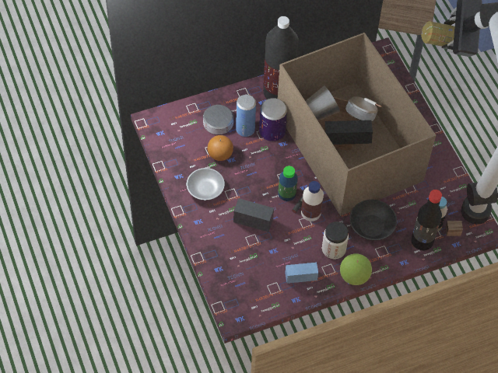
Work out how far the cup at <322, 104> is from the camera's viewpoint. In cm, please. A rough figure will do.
About 321cm.

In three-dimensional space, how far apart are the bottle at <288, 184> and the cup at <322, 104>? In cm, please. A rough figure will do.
About 25cm.

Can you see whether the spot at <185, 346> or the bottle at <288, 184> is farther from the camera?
The spot at <185, 346>.

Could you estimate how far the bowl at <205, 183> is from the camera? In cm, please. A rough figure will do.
About 322cm.

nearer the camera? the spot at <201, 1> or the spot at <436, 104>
The spot at <201, 1>.

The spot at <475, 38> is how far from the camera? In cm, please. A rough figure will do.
About 312cm.

